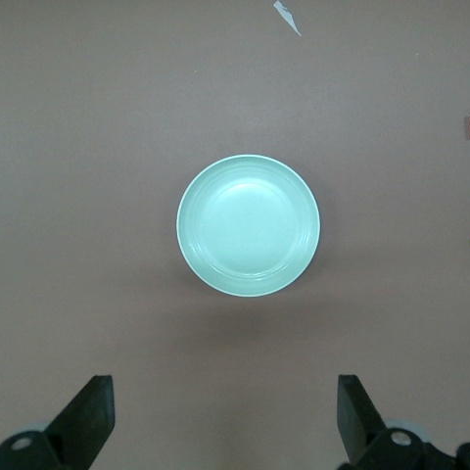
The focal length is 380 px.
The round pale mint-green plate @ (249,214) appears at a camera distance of 54 cm.
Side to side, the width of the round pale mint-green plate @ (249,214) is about 20 cm.
